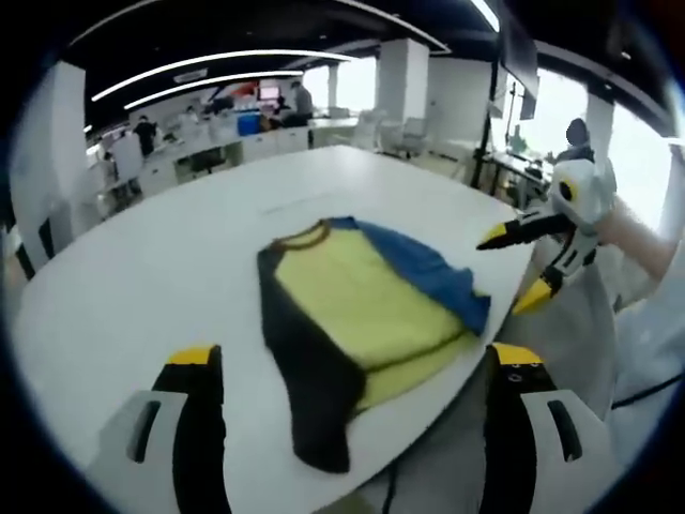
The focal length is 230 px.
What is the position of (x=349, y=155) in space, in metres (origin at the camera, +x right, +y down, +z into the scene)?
(-0.011, -0.493, 1.096)

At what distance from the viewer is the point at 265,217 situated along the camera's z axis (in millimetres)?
550

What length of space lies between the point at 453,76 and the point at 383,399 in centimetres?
555.0

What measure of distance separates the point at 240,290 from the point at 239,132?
7.791ft

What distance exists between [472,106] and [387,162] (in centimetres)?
432.6

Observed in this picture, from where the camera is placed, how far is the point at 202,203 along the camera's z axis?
2.069 ft

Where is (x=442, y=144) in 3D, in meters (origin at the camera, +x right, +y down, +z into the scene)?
(2.095, -2.484, 4.524)

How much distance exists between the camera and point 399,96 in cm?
350.3

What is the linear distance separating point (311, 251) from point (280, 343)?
211 mm

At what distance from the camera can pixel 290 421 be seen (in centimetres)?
19.3

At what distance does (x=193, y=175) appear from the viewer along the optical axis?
2.536 meters

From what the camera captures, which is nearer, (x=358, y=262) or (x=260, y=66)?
(x=358, y=262)

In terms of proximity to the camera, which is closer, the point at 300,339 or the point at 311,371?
the point at 311,371

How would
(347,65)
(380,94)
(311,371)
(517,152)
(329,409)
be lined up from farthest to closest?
1. (347,65)
2. (380,94)
3. (517,152)
4. (311,371)
5. (329,409)

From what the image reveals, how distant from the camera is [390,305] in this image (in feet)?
1.084

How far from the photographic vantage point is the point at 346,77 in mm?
5400

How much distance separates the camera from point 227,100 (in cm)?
404.9

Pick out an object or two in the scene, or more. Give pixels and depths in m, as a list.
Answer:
- white bench [161, 268]: 0.375 m
